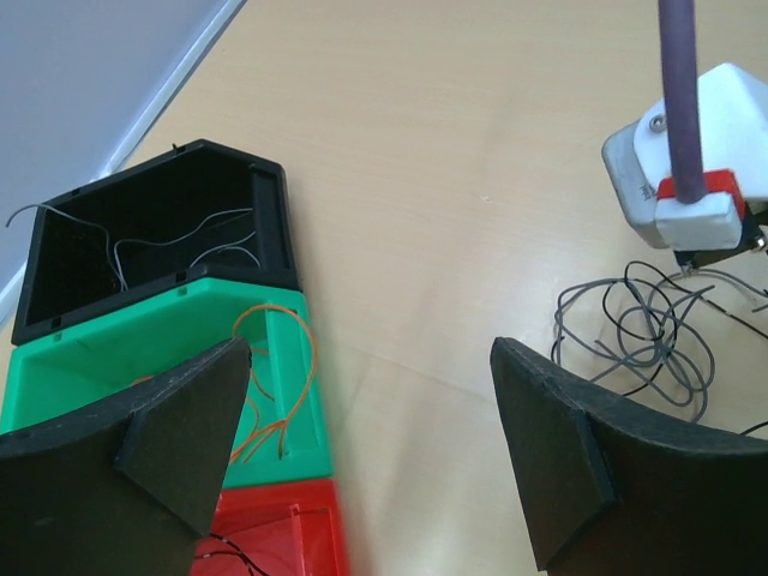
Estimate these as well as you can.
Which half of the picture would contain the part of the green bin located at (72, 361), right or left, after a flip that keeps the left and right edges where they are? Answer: left
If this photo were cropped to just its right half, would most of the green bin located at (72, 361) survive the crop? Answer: no
